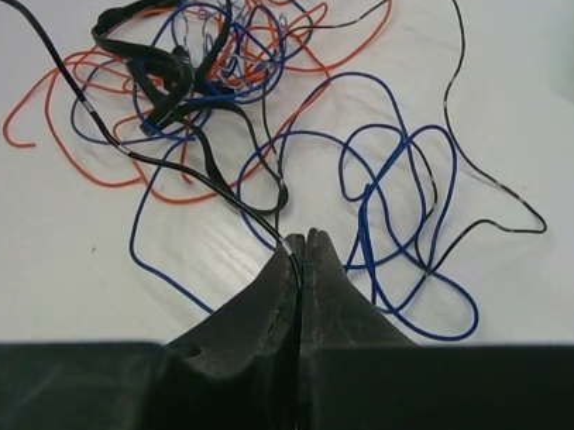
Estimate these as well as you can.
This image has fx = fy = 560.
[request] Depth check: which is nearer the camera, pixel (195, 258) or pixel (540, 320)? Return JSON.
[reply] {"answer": "pixel (540, 320)"}
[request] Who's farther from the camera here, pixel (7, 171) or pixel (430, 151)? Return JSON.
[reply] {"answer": "pixel (7, 171)"}
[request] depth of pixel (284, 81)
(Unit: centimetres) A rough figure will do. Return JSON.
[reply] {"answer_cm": 31}
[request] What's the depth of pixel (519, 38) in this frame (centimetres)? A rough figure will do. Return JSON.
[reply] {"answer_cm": 29}
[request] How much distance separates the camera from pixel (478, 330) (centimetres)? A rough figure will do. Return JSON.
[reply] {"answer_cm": 23}
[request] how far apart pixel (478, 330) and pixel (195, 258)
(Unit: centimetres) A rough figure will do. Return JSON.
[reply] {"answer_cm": 13}
